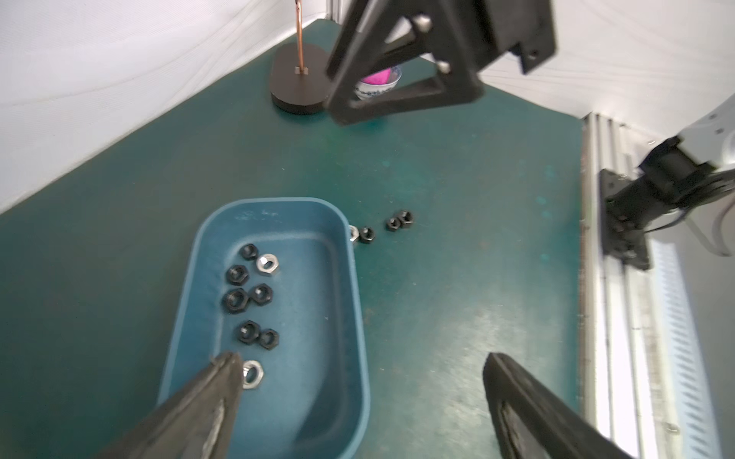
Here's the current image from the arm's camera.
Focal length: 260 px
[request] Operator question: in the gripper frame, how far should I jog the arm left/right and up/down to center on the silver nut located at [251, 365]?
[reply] Move the gripper 11.4 cm left and 15.2 cm down.
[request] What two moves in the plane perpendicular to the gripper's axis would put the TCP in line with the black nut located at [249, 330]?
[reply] To center the black nut located at [249, 330] on the tool axis, the gripper moves 12.5 cm left and 13.7 cm down.
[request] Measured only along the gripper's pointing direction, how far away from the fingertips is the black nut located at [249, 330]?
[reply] 13.8 cm from the fingertips.
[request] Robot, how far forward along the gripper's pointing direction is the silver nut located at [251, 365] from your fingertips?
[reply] I'd say 10.9 cm.
